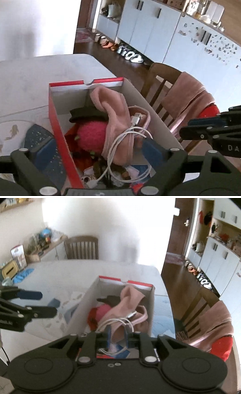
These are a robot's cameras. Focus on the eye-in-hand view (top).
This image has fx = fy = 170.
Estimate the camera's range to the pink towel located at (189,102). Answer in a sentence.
The pink towel located at (189,102) sits 0.766 meters from the camera.
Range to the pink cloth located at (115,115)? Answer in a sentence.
The photo places the pink cloth located at (115,115) at a depth of 0.345 meters.
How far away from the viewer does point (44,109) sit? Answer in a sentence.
The camera sees point (44,109) at a depth of 0.446 meters.
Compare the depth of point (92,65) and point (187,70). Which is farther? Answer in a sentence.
Out of point (92,65) and point (187,70), the one further from the camera is point (187,70).
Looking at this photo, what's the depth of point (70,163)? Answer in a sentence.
Judging by eye, point (70,163) is 0.267 meters from the camera.
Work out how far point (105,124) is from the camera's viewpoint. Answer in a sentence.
The depth of point (105,124) is 0.341 meters.
